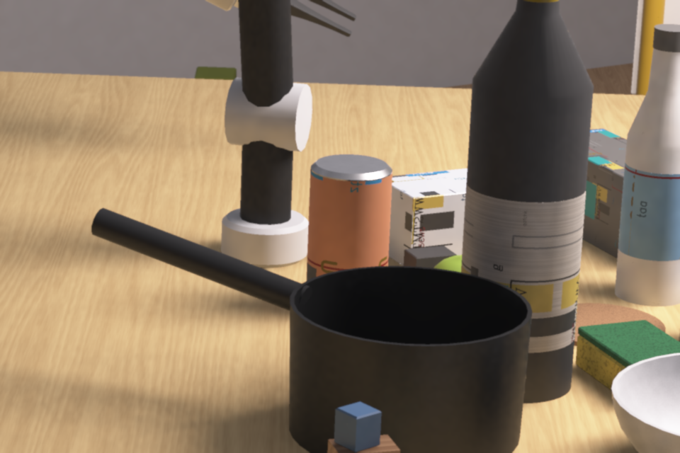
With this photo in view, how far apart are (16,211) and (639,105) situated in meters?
0.81

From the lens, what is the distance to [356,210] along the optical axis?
183.4cm

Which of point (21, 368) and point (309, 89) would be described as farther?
point (309, 89)

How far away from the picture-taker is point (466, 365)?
1.55 metres

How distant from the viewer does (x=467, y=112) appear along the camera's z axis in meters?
2.53

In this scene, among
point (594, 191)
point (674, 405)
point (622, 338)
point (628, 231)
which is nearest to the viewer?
point (674, 405)

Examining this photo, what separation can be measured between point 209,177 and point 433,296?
588 millimetres

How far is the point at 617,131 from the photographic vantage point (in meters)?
2.48

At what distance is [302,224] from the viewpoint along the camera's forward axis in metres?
1.99

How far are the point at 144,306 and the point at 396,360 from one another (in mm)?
388

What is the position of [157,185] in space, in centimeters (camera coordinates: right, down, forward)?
(-17.5, -3.9, 220.7)

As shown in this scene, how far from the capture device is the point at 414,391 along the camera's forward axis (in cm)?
154.6

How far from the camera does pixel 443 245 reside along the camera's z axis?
1931 mm

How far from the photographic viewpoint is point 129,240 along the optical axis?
168.4cm

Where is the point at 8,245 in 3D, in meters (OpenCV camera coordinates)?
(-0.289, 0.017, 2.011)

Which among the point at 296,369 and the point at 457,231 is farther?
the point at 457,231

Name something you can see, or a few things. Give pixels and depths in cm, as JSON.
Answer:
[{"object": "pot", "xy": [375, 374], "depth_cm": 154.6}]

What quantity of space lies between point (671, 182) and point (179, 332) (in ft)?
1.39
